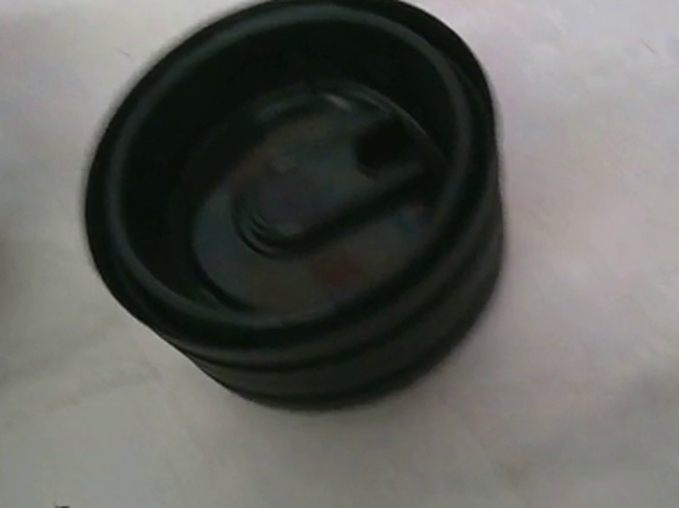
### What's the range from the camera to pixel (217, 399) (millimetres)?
181 millimeters.

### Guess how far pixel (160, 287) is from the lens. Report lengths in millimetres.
142 millimeters.

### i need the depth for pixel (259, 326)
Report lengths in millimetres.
133 millimeters.

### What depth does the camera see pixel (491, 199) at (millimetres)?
134 millimeters.

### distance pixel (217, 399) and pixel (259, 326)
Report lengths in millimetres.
56 millimeters.

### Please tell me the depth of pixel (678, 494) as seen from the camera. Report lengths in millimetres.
146 millimeters.

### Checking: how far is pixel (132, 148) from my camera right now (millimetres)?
161 millimeters.

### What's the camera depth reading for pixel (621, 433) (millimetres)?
156 millimeters.

